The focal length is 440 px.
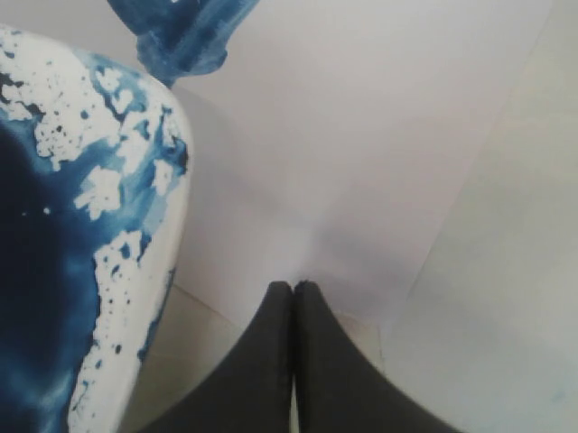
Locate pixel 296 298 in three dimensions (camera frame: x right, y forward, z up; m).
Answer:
(0.002, 0.104, -0.024)

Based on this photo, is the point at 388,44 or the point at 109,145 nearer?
the point at 109,145

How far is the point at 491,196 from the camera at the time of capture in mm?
146

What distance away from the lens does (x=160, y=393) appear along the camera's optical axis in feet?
0.39

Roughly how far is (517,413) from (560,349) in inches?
0.88

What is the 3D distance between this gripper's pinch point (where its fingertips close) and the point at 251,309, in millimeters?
16

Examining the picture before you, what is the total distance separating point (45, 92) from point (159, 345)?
0.08 meters

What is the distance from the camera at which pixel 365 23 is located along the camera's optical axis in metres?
0.18

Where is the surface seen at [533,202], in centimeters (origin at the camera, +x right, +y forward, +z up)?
(7.9, 14.5, -0.2)

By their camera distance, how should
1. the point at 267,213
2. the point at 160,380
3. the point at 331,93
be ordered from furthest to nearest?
the point at 331,93 > the point at 267,213 > the point at 160,380

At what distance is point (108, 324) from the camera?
0.11m

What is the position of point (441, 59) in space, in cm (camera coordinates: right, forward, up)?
(5.8, 16.9, 5.2)

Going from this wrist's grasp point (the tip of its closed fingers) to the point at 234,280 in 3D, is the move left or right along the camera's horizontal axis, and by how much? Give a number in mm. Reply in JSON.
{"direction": "left", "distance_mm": 18}

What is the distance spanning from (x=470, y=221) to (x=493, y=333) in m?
0.03

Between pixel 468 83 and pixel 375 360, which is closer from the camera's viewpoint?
pixel 375 360

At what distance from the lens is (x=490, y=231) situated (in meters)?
0.14

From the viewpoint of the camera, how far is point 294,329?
0.09 m

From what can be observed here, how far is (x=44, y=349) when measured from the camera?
11.6 cm

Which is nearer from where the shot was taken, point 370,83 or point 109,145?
point 109,145

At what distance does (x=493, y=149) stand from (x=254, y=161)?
82 mm

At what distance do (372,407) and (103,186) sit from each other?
0.320 ft

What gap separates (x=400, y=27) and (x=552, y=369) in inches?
5.08

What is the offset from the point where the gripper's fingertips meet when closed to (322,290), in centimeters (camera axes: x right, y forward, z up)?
(0.9, 1.3, 0.4)

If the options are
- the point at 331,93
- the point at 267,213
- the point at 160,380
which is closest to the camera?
the point at 160,380

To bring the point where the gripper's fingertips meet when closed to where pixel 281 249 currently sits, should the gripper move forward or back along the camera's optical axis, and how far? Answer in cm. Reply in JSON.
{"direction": "forward", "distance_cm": 1.8}

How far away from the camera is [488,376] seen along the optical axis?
4.84 inches

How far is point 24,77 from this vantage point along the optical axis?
140 millimetres
